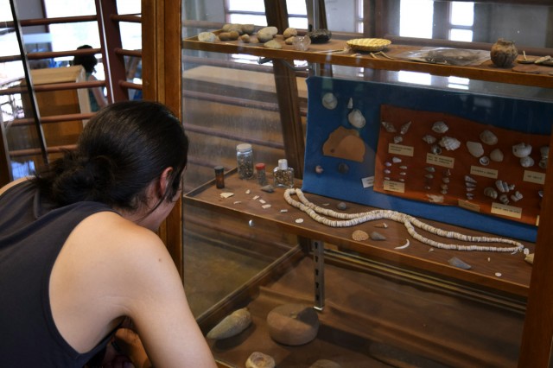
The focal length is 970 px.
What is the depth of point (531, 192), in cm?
171.0
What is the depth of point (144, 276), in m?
1.55
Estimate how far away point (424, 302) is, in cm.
192.7
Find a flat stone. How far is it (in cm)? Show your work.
Position in the image: (293, 324)
Edge pixels: (267, 324), (318, 324)
Apparent size = 318 - 267 = 51 px
True size ≈ 10.9 cm
Distance = focal length · true size / apparent size = 970 · 10.9 / 51 = 207.3 cm
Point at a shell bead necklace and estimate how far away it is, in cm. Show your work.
Position in the image: (397, 218)
Edge pixels: (284, 199), (521, 250)
Apparent size = √((521 - 284)² + (250 - 199)²) = 242 px
True size ≈ 47.8 cm
Distance = focal length · true size / apparent size = 970 · 47.8 / 242 = 191.6 cm
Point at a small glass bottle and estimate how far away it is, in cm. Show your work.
Position in the image: (244, 161)
Edge pixels: (243, 143), (245, 178)
Apparent size = √((245 - 243)² + (178 - 143)²) = 35 px
True size ≈ 7.5 cm
Distance = focal length · true size / apparent size = 970 · 7.5 / 35 = 207.9 cm
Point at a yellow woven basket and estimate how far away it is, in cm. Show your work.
Position in the image: (368, 44)
Edge pixels: (346, 43), (390, 42)
Apparent size = √((390 - 346)² + (43 - 42)²) = 44 px
True size ≈ 8.0 cm
Distance = focal length · true size / apparent size = 970 · 8.0 / 44 = 176.4 cm
